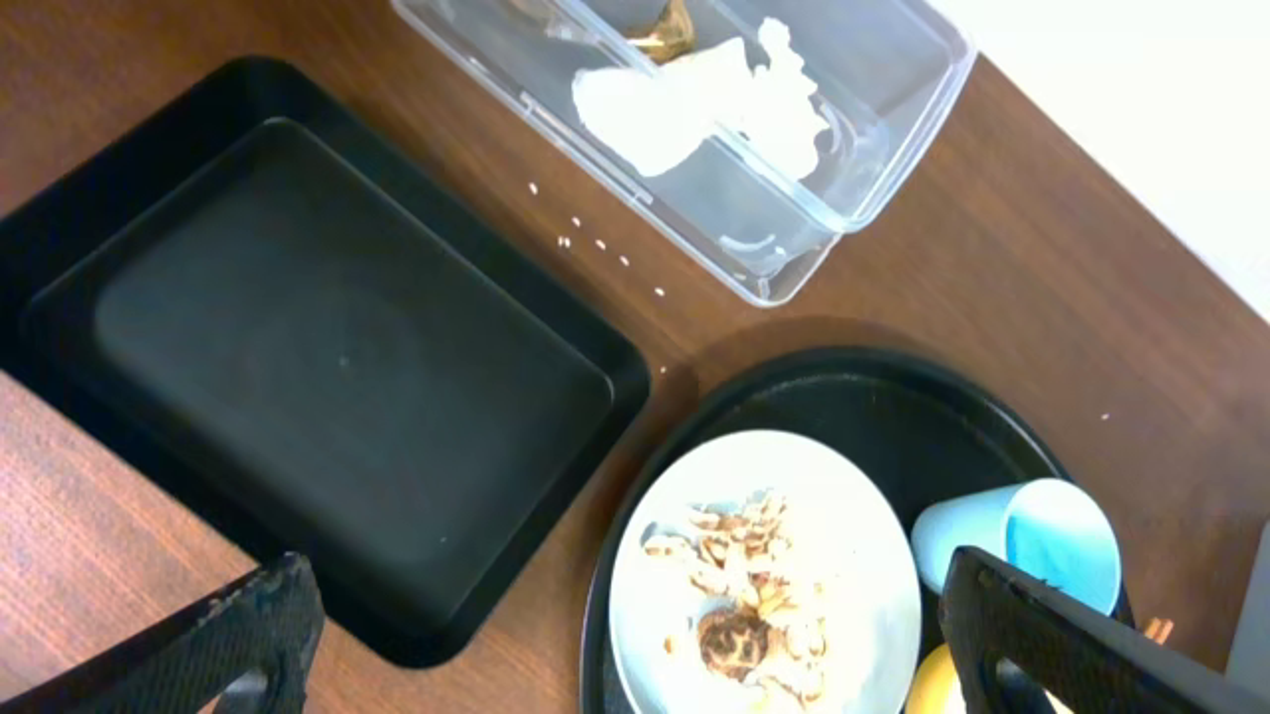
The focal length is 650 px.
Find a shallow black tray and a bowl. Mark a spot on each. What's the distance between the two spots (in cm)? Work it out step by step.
Shallow black tray: at (274, 318), depth: about 33.0 cm
Bowl: at (751, 465), depth: about 37.2 cm
Offset across the image: about 26.5 cm
Depth offset = 37.2 - 33.0 = 4.2 cm
Distance = sqrt(offset across the image^2 + depth offset^2) = sqrt(26.5^2 + 4.2^2) = 26.8 cm
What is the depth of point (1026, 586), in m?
0.077
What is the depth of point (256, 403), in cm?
31.8
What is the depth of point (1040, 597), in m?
0.075
